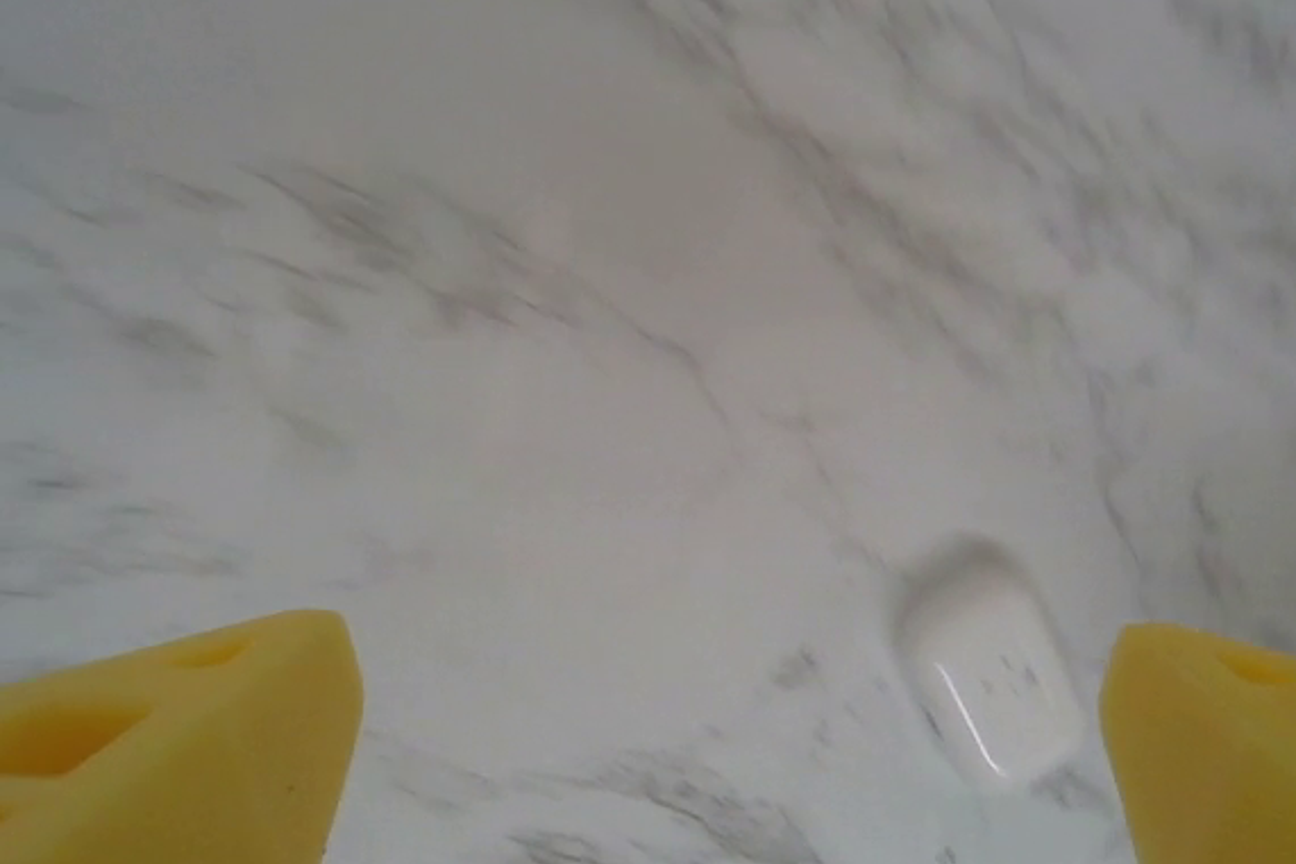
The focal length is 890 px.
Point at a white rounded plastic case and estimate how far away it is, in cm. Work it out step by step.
Location: (988, 651)
Edges: (933, 568), (1046, 772)
Apparent span = sqrt((1046 - 933)**2 + (772 - 568)**2) = 233 px
True span ~ 7.2 cm
Depth = focal length * true span / apparent span = 890 * 7.2 / 233 = 27.5 cm
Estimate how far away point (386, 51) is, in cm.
24.8
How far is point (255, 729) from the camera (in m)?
0.08
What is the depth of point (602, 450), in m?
0.25
